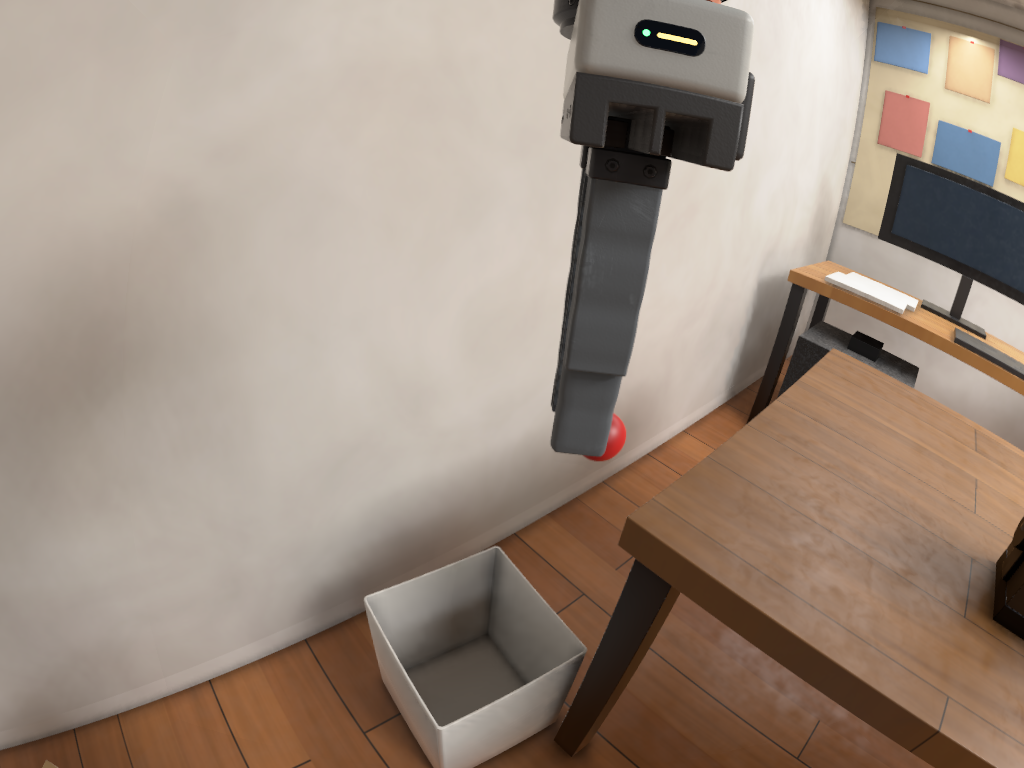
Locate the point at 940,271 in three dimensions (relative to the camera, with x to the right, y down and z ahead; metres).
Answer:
(2.581, -0.678, 2.146)

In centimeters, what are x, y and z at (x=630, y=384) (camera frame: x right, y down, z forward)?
(37.9, 0.2, 155.5)

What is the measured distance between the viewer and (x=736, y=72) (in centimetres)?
10.4

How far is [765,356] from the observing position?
2519 millimetres

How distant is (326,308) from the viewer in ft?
2.515

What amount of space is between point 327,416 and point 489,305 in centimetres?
39.3

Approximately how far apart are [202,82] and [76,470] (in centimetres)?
60.2

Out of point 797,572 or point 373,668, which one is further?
point 373,668

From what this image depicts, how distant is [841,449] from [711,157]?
78.1cm

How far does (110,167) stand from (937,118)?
11.675 ft

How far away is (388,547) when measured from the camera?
1123mm

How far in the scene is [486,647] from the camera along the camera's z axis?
3.655 feet

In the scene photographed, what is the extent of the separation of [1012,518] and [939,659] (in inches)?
18.17

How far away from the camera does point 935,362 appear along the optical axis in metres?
2.302

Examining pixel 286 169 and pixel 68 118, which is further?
pixel 286 169

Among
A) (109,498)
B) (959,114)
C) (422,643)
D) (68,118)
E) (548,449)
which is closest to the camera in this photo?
(68,118)

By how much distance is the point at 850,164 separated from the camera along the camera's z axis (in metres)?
2.402

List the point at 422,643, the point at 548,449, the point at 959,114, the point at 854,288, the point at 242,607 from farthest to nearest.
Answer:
the point at 959,114 → the point at 854,288 → the point at 548,449 → the point at 422,643 → the point at 242,607

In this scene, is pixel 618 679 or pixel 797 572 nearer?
pixel 797 572

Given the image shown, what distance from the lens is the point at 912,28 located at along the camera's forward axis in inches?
67.51

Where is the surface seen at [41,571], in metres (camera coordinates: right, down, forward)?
(-0.819, 0.326, 0.540)

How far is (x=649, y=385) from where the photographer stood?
1.652m

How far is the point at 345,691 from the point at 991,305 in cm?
356.3
